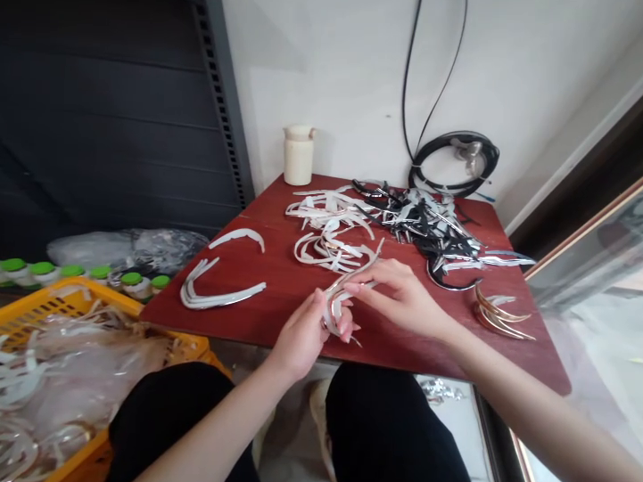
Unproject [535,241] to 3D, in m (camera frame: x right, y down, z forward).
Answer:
(0.575, 0.003, 0.696)

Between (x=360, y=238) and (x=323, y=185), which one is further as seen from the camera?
(x=323, y=185)

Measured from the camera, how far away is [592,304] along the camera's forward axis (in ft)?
3.773

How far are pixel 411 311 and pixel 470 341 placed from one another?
0.068 metres

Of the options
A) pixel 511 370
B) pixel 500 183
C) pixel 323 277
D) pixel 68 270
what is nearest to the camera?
pixel 511 370

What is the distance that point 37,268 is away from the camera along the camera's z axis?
862 mm

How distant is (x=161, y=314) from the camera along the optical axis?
1.374 feet

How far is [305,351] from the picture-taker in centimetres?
29.1

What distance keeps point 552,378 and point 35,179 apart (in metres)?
1.515

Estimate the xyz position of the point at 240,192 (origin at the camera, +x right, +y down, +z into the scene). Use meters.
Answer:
(-0.224, -0.180, 0.809)

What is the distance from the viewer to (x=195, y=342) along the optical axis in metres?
0.621

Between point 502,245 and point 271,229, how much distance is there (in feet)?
1.619

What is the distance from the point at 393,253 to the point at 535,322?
268 millimetres

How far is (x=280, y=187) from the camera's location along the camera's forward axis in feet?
2.374

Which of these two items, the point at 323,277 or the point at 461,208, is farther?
the point at 461,208

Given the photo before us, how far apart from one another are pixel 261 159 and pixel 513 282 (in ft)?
2.331

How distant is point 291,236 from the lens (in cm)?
55.5

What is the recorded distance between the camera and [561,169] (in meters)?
0.544

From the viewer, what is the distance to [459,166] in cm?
67.4

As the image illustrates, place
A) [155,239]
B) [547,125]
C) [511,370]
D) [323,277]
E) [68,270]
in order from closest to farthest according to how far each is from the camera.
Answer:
1. [511,370]
2. [323,277]
3. [547,125]
4. [68,270]
5. [155,239]

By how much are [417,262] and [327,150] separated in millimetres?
437

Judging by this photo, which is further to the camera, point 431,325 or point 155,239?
point 155,239

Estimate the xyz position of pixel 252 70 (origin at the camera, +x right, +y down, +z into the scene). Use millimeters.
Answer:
(-142, -471, 581)
